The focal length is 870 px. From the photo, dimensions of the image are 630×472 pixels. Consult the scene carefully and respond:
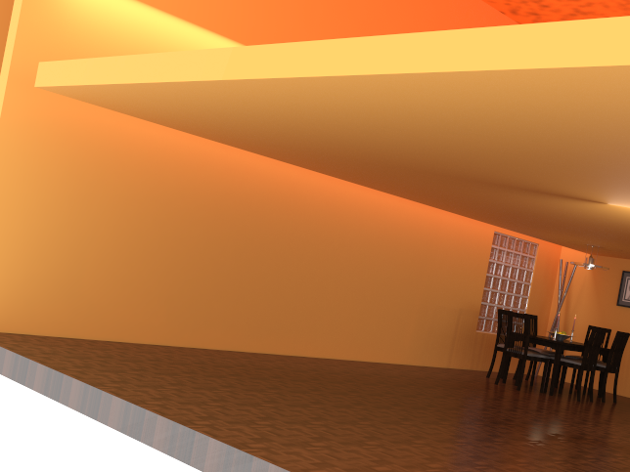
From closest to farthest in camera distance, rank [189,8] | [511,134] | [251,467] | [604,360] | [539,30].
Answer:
[539,30], [251,467], [511,134], [189,8], [604,360]

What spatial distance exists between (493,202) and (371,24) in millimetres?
2321

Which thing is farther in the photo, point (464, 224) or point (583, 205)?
point (464, 224)

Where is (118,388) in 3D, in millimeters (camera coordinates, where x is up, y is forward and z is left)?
(-860, 4857, 1104)

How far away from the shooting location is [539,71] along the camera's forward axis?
3160 millimetres

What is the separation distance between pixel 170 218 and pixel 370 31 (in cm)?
295

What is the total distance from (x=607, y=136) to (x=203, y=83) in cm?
203

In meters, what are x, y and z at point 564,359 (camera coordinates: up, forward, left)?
(-1.32, 9.26, -2.67)

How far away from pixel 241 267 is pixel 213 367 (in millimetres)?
1505

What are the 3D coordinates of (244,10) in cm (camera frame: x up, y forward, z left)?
(194, 750, 61)

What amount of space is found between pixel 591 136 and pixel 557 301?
7.94m

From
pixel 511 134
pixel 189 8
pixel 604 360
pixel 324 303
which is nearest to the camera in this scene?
pixel 511 134

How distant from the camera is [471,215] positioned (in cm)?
911

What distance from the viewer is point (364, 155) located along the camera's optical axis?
20.2 ft

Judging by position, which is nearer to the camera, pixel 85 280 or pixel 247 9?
pixel 85 280

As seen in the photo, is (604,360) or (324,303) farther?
(604,360)

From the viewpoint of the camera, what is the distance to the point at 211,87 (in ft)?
15.2

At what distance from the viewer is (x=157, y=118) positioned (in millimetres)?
6214

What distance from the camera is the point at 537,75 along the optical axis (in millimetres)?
3218

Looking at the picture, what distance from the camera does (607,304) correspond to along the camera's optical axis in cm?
1118

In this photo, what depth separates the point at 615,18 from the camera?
294cm

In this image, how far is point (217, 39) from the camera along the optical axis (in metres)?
7.33

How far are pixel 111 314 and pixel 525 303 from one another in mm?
6225
